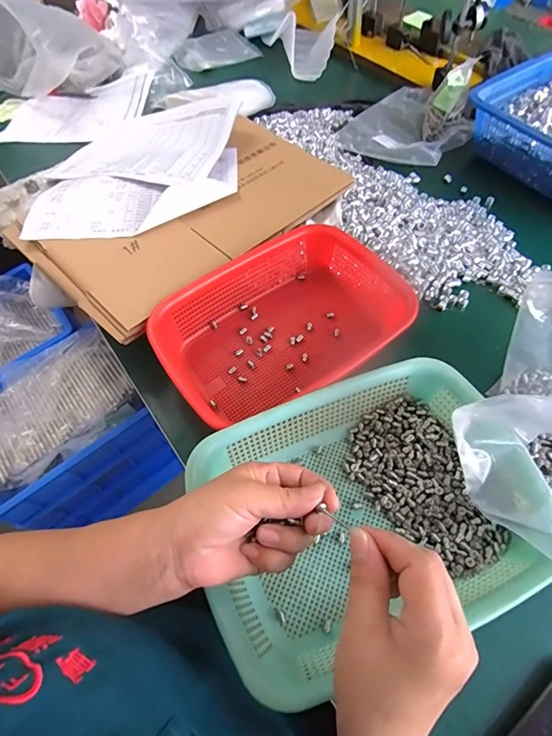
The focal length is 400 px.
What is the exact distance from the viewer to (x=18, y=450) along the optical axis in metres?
0.797

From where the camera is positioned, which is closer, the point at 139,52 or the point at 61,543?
the point at 61,543

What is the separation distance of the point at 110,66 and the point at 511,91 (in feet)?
2.755

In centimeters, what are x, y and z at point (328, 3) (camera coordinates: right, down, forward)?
(13.0, -89.9, 97.4)

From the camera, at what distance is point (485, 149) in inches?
26.49

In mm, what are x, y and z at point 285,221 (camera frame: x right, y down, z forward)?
(13, -207, 556)

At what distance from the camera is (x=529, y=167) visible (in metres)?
0.624

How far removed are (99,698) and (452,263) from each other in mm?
590

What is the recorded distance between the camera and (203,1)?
0.975 metres

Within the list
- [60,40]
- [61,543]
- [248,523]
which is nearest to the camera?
[248,523]

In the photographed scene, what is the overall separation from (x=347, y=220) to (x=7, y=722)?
602 mm

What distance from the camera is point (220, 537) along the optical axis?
0.270 meters

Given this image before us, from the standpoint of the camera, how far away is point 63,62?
777 millimetres

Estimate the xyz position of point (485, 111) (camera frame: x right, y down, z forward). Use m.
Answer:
(0.338, -0.414, 0.637)

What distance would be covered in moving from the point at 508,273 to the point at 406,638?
0.509 metres

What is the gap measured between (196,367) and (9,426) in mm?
589

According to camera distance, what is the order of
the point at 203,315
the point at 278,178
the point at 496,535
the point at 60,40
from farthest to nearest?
the point at 60,40
the point at 278,178
the point at 203,315
the point at 496,535

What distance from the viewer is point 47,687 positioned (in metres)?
0.198

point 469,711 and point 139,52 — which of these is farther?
point 139,52

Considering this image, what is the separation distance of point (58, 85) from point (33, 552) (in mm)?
913

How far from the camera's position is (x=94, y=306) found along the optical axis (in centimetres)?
48.8

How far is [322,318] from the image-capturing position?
0.523 metres

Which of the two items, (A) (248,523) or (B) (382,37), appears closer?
(A) (248,523)
